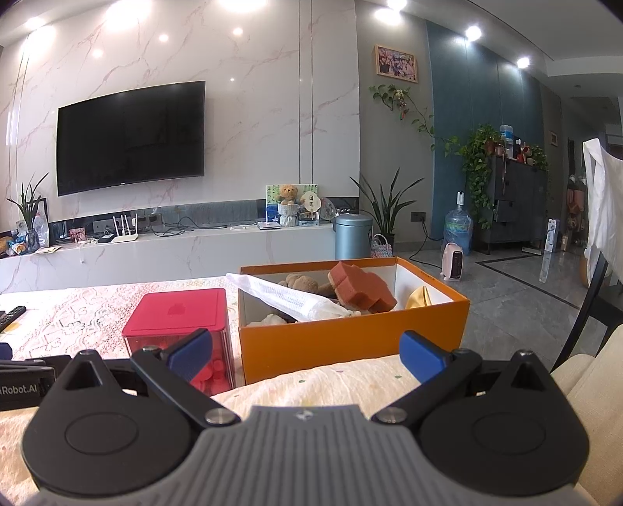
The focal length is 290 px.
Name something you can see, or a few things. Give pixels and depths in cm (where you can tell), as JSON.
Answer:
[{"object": "brown plush", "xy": [298, 280]}, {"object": "white mesh cloth", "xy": [287, 297]}, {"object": "sponge", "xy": [362, 290], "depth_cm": 41.3}, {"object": "orange box", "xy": [350, 343], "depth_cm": 32.5}]

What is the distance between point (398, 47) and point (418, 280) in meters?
2.558

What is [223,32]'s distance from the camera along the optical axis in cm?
158.6

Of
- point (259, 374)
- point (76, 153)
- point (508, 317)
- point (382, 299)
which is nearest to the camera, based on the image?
point (259, 374)

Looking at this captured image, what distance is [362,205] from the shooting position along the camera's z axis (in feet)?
7.298

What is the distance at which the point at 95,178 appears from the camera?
160.2 centimetres

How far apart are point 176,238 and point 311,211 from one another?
94.3cm

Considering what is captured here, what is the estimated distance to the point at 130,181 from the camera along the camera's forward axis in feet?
5.526

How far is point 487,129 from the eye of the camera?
7.085 ft

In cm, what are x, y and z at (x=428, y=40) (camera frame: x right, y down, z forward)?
(118.7, -217.5, 201.7)

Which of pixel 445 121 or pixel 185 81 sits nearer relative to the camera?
pixel 185 81

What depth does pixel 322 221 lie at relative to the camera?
2.050m

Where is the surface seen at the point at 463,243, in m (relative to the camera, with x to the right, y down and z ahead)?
(1.346, -0.180, 2.239)

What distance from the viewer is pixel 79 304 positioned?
21.58 inches

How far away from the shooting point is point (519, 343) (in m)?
1.020

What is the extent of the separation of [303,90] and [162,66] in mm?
1085

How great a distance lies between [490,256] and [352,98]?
180.2 centimetres

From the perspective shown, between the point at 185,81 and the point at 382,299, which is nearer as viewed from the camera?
the point at 382,299
